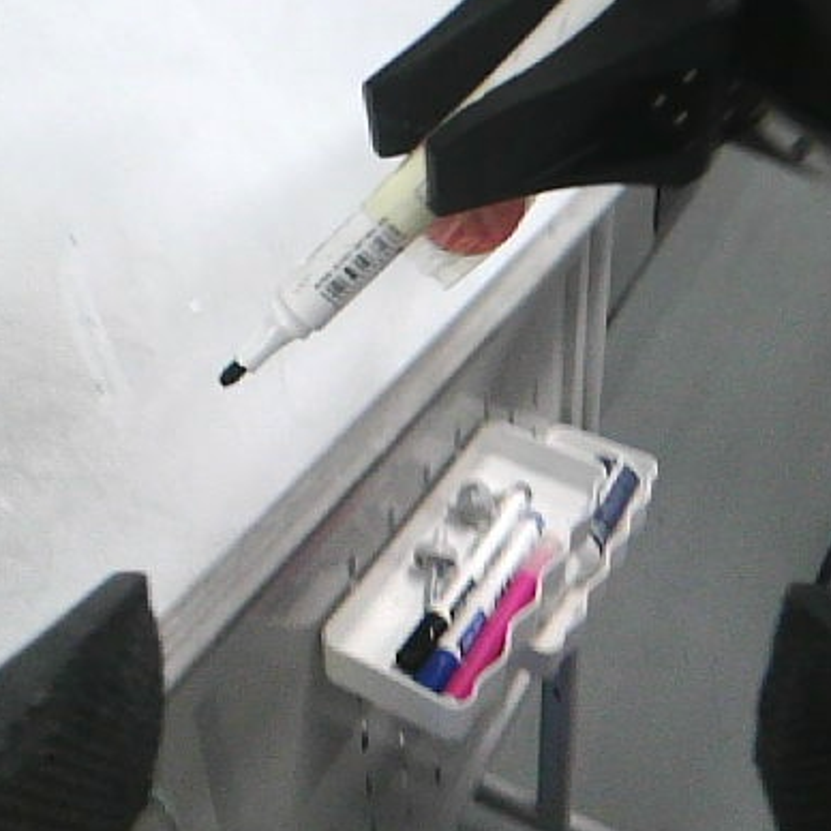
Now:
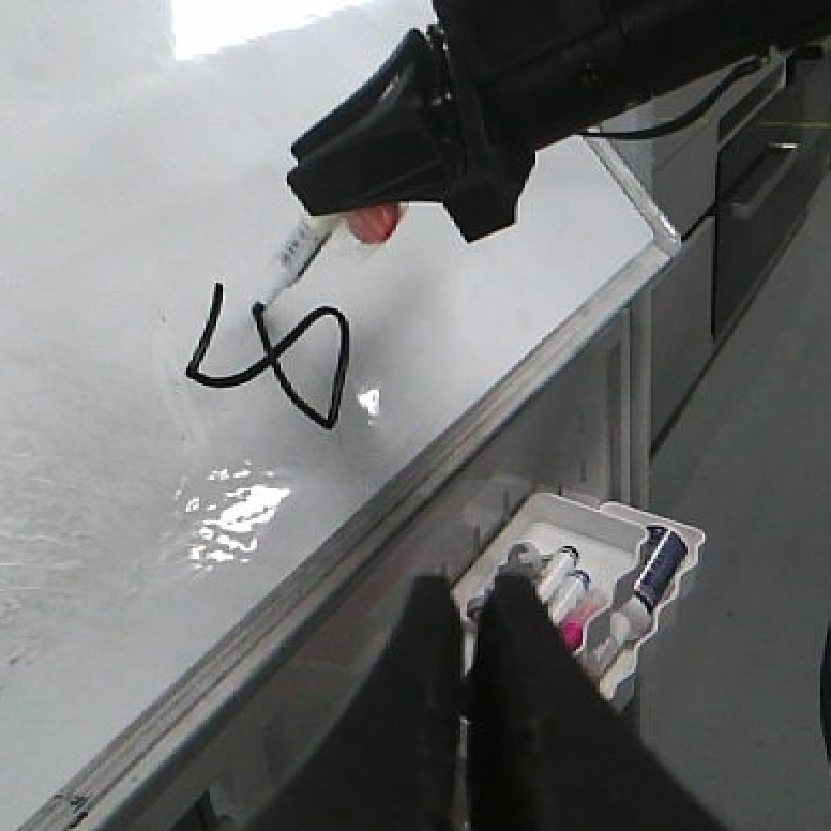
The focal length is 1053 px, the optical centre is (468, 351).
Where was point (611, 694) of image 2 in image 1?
[559, 641]
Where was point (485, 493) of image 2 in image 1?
[436, 424]
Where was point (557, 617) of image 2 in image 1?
[510, 568]
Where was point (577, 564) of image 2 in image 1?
[530, 503]
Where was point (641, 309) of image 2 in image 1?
[605, 222]
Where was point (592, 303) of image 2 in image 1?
[560, 220]
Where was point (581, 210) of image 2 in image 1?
hidden
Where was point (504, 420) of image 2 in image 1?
[467, 357]
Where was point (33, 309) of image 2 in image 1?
out of view
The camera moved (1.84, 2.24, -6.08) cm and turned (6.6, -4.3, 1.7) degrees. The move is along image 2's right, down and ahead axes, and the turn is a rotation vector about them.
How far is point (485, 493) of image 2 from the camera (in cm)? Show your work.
In image 1: (436, 424)
Lens distortion: small
Corrected for the turn = (436, 424) rotated by (-6.6, 4.3, -1.7) degrees = (519, 547)
Parallax in y = 547 − 493 = 54 px
Pixels from centre = 547 − 351 = 196 px
Depth = (focal length × move down − pixels from centre × move ahead) ÷ parallax = (1053 × 2.24 − 196 × (-6.08)) ÷ 54 = (2358.72 − (-1191.68)) ÷ 54 = 3550.4 ÷ 54 = 65.7 cm
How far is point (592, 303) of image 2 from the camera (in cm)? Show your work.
In image 1: (560, 220)
Lens distortion: small
Corrected for the turn = (560, 220) rotated by (-6.6, 4.3, -1.7) degrees = (637, 338)
Parallax in x = 637 − 592 = 45 px
Pixels from centre = 637 − 468 = 169 px
Depth = (focal length × move right − pixels from centre × move ahead) ÷ parallax = (1053 × 1.84 − 169 × (-6.08)) ÷ 45 = (1937.52 − (-1027.52)) ÷ 45 = 2965.04 ÷ 45 = 65.9 cm
